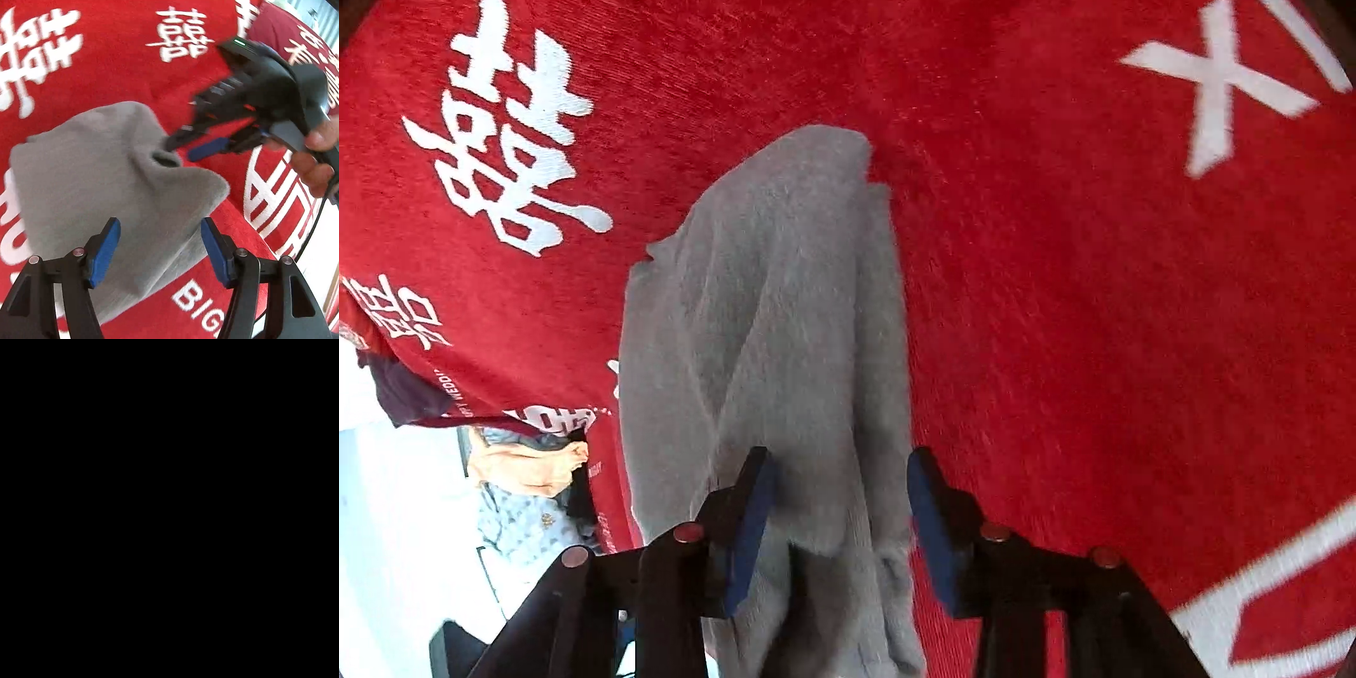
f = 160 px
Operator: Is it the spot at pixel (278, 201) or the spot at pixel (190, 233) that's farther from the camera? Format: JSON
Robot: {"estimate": "spot at pixel (278, 201)"}
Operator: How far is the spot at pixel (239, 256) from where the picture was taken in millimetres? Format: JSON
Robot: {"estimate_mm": 68}
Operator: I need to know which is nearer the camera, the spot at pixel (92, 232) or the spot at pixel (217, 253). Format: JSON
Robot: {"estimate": "spot at pixel (217, 253)"}
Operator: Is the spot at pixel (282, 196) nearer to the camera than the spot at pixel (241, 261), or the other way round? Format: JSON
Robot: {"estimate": "spot at pixel (241, 261)"}
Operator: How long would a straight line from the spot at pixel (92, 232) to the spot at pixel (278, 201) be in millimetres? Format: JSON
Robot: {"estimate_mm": 326}
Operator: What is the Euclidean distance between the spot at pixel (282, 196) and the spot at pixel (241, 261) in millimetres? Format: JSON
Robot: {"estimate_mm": 283}
